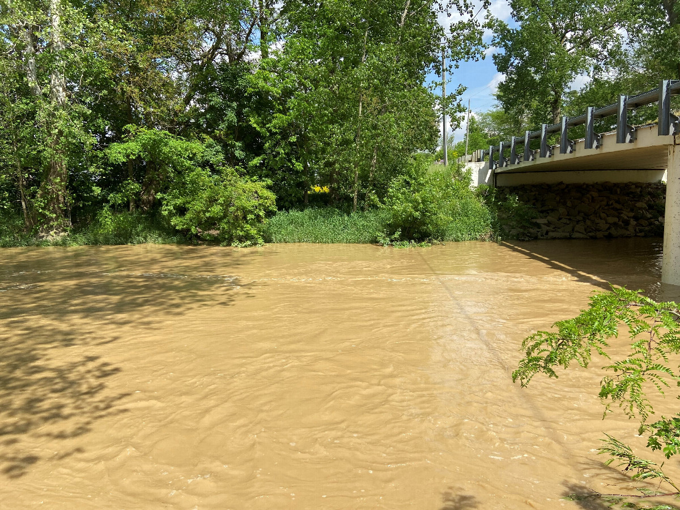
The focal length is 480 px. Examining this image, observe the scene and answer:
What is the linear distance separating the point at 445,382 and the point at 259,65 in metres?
20.0

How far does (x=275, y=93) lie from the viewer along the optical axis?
21.4m

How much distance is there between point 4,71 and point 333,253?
13.0 meters

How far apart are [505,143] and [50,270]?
1800 cm

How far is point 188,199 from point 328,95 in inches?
286

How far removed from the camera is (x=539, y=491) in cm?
330

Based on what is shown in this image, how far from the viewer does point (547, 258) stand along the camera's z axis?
14781mm

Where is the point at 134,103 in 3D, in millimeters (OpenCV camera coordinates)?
(-9283, -6806, 21656)

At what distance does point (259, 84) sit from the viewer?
68.9ft

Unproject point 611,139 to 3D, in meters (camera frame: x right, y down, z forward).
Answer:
(6.78, -2.90, 12.02)

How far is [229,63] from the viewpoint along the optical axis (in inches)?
898

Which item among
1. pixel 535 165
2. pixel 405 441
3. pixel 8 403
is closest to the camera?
pixel 405 441

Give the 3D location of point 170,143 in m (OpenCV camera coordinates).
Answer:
(-6.80, -4.48, 19.25)

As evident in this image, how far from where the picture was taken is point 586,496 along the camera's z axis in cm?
321

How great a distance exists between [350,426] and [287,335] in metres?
2.79

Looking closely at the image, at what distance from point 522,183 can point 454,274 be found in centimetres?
1253

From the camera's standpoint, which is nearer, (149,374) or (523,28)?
(149,374)

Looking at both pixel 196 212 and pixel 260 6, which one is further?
pixel 260 6

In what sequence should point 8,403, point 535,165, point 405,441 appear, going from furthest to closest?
point 535,165 → point 8,403 → point 405,441

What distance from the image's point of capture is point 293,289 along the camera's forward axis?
33.5 ft

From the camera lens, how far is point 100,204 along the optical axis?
23.1 meters

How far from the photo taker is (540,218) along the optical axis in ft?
68.0
